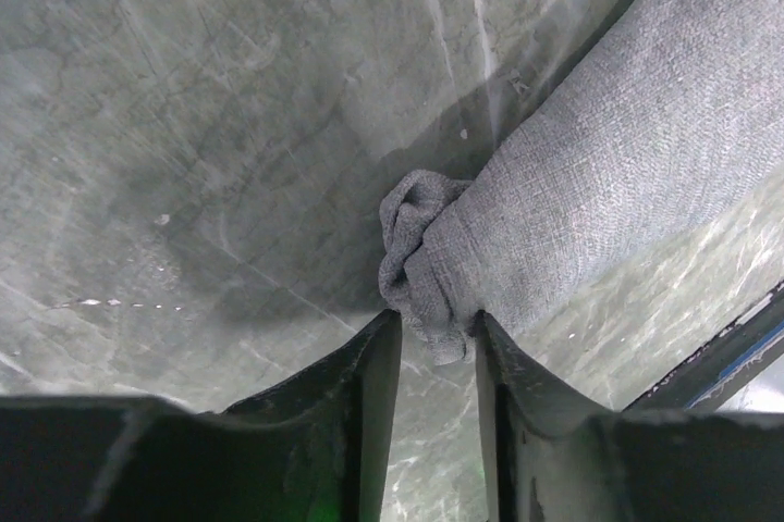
required lateral move for the grey napkin near (x=699, y=91)	Right
the grey napkin near (x=699, y=91) forward separation from the gripper tips along the tool axis	1.3 in
